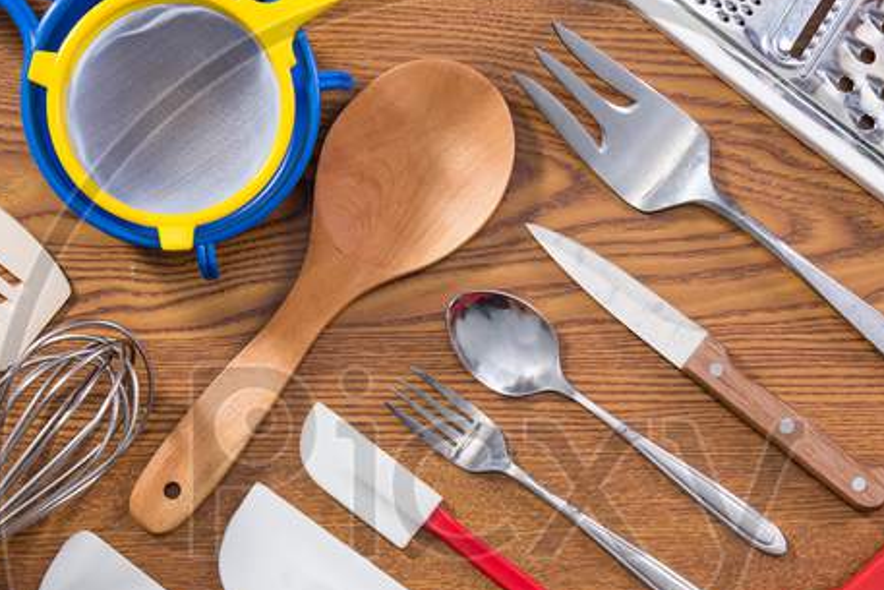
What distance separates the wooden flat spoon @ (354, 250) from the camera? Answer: 726 mm
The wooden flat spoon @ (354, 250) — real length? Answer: 224 mm
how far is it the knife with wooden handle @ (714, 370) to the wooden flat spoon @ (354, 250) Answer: 150 mm
